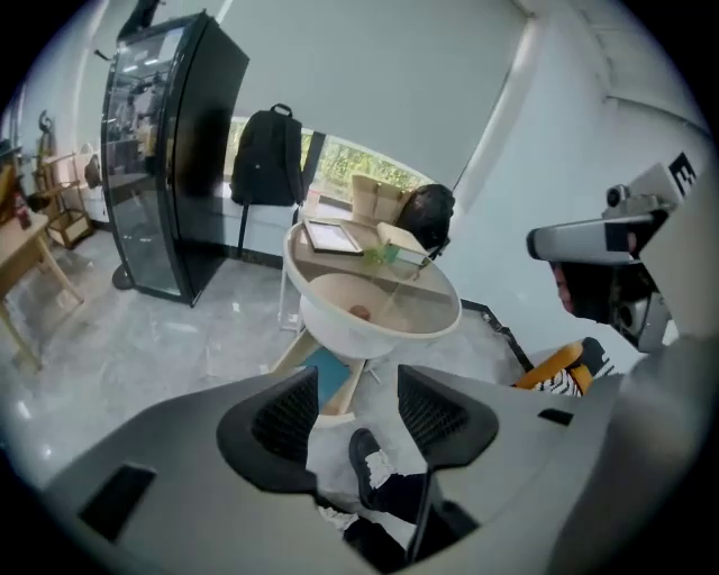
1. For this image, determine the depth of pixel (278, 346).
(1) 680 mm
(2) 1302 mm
1
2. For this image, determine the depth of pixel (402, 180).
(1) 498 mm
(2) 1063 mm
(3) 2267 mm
2
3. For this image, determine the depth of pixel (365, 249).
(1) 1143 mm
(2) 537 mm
2
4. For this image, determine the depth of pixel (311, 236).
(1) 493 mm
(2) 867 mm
1
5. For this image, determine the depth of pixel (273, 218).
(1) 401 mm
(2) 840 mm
2
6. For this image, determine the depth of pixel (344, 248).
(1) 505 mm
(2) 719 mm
1
